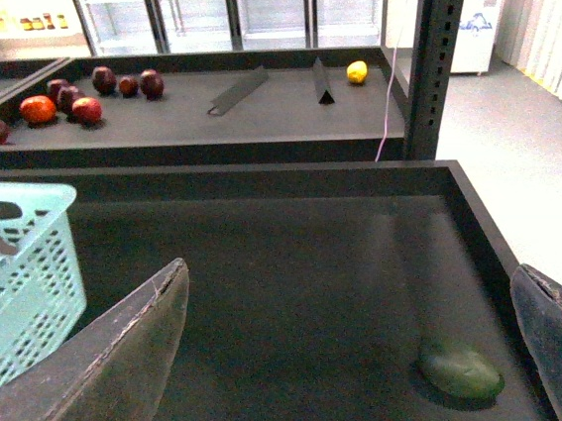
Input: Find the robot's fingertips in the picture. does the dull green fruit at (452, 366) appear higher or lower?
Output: lower
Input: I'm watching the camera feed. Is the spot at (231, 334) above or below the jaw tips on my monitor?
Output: below
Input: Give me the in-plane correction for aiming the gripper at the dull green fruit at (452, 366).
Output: 149 mm right, 341 mm down
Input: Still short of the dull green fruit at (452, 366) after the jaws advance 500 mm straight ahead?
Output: nope
